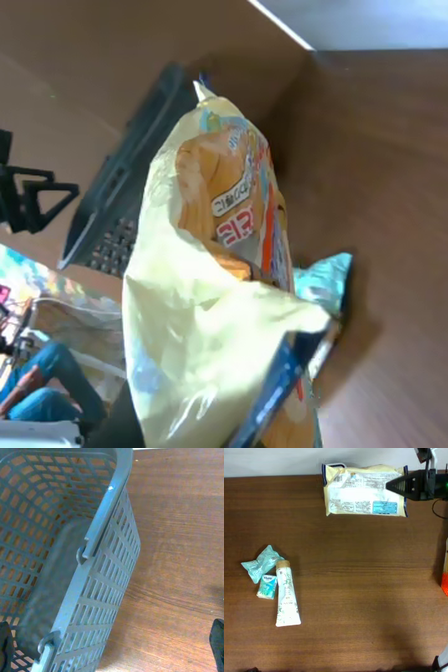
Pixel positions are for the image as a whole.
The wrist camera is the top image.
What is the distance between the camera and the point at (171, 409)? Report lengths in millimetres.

67 mm

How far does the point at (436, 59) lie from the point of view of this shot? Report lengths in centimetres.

64 cm

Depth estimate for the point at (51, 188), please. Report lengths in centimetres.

51 cm

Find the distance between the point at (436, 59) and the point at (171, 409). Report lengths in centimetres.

71 cm

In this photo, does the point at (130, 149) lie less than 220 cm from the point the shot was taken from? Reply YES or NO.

YES

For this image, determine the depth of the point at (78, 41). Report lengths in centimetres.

88 cm

